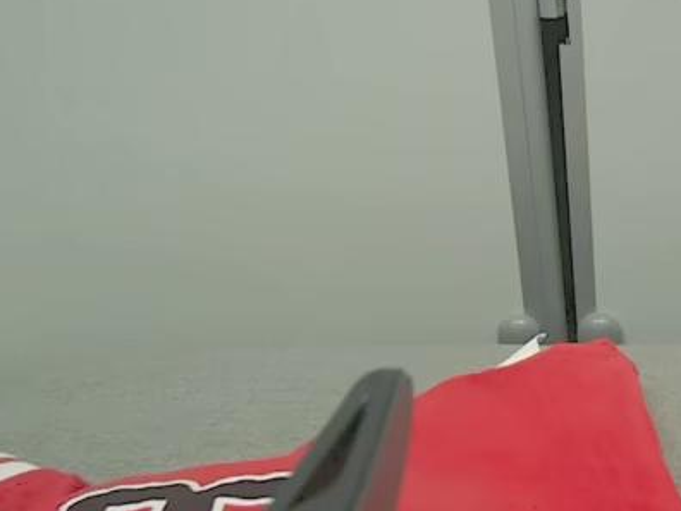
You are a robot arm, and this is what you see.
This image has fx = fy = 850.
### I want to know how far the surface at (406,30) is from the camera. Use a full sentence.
In this image, the depth of the surface at (406,30) is roughly 662 mm.

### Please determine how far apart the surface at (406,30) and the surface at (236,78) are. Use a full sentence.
The estimated distance from the surface at (236,78) to the surface at (406,30) is 146 mm.

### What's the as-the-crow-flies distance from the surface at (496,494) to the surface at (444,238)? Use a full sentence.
From the surface at (496,494) to the surface at (444,238) it is 454 mm.

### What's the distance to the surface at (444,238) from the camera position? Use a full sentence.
The depth of the surface at (444,238) is 713 mm.

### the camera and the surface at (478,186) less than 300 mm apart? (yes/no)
no

